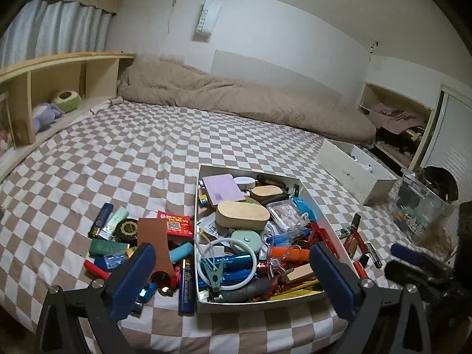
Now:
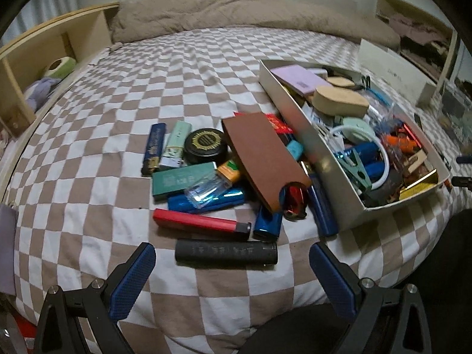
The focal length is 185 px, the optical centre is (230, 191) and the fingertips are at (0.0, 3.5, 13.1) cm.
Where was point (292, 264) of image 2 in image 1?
[152, 320]
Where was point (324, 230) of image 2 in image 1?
[180, 308]
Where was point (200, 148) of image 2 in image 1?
[123, 232]
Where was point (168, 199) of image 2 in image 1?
[96, 257]
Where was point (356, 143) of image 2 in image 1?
[236, 252]
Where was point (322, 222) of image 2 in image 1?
[181, 302]
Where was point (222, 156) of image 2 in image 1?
[134, 242]
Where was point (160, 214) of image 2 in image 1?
[88, 264]
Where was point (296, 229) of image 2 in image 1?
[162, 301]
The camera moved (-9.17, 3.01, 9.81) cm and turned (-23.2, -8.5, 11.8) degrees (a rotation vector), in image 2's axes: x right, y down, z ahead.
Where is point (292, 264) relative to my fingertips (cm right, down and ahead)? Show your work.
Same point in image 1: (152, 320)
Lens distortion: too large to triangulate
Estimated depth ≈ 14.0 cm
Right of the camera ≈ 5.2 cm
Down from the camera ≈ 6.1 cm
Offset = (right, down, depth) - fingertips = (5.2, 6.1, 14.0) - (0.0, 3.5, 13.1) = (5.2, 2.6, 0.9) cm
Is that point where the fingertips would close? no
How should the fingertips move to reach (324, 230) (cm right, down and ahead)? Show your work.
Same point in image 1: (180, 308)
Lens distortion: too large to triangulate
Estimated depth ≈ 14.8 cm
Right of the camera ≈ 8.4 cm
Down from the camera ≈ 3.5 cm
Offset = (right, down, depth) - fingertips = (8.4, 3.5, 14.8) - (0.0, 3.5, 13.1) = (8.4, 0.0, 1.7) cm
Is that point where the fingertips would close? no
